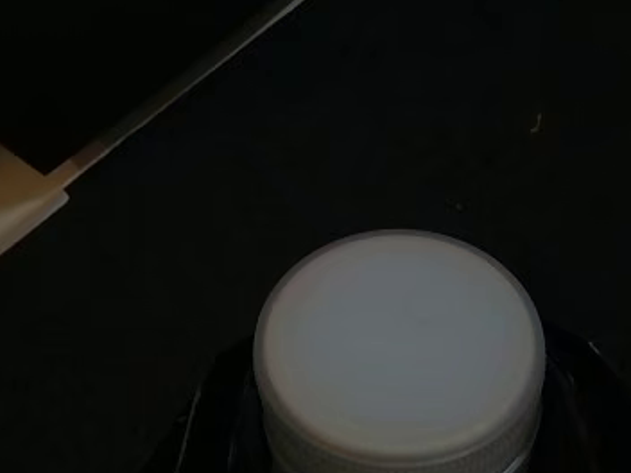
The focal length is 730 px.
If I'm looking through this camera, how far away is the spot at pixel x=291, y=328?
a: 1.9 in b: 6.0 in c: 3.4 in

c

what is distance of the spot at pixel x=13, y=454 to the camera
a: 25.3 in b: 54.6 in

a

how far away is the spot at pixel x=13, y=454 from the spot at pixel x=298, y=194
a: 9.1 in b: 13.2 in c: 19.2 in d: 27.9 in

b

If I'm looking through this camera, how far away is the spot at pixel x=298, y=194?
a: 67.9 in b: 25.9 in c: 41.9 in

b

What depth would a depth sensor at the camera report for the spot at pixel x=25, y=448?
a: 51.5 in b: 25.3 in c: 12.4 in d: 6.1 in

b

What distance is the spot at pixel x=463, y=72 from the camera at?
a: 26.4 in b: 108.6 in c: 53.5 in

a

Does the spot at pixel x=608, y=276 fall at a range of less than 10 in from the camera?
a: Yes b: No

b

